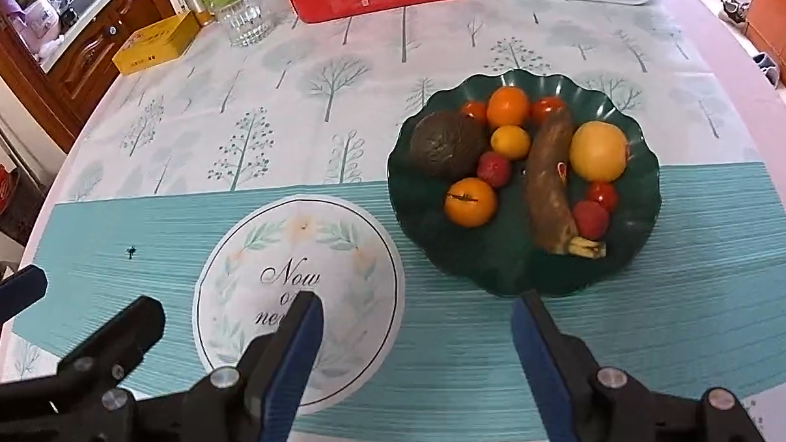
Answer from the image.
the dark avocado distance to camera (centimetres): 31.3
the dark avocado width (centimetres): 5.8
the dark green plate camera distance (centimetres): 30.2
